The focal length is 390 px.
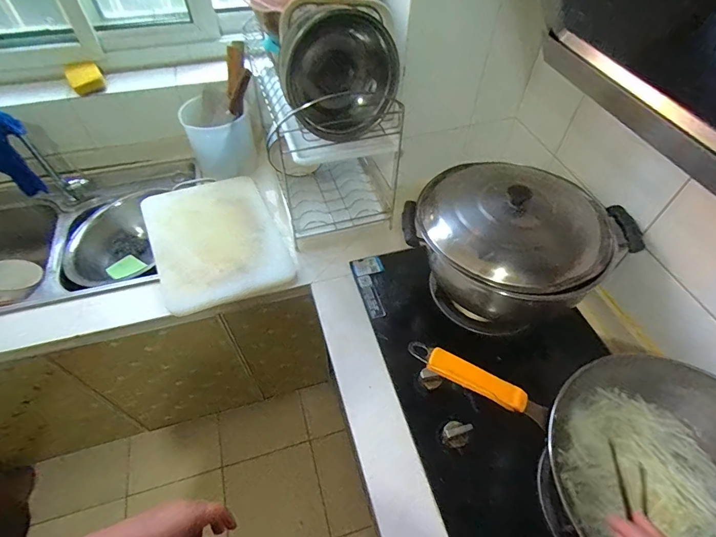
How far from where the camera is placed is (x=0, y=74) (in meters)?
0.94

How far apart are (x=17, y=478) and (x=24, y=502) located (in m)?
0.08

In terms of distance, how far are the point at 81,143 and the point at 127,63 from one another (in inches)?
9.89

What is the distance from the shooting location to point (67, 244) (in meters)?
0.96

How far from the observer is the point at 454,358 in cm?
53.0

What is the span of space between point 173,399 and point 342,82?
1.00 meters

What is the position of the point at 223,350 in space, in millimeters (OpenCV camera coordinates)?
(-358, 218, 1048)

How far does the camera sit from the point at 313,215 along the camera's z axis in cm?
92.4

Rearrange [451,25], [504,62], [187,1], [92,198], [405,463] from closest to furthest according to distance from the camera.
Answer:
[405,463] < [451,25] < [504,62] < [187,1] < [92,198]

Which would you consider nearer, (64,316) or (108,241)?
(64,316)

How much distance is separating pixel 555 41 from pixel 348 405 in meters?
0.70

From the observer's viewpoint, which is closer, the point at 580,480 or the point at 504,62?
the point at 580,480

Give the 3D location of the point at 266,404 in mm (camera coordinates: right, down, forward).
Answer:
(-324, 482, 1398)

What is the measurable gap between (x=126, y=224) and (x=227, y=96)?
1.432ft

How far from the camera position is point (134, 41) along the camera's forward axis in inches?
40.80

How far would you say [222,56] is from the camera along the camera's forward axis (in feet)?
3.79

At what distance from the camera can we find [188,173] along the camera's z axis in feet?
3.76

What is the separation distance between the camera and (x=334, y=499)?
1267 millimetres

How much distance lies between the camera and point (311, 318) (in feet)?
3.38

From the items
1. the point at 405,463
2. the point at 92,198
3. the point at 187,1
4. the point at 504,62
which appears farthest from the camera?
the point at 92,198

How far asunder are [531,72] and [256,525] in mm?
1468

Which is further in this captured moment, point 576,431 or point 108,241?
point 108,241

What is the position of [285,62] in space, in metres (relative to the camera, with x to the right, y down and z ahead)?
(-0.120, -0.338, 0.648)
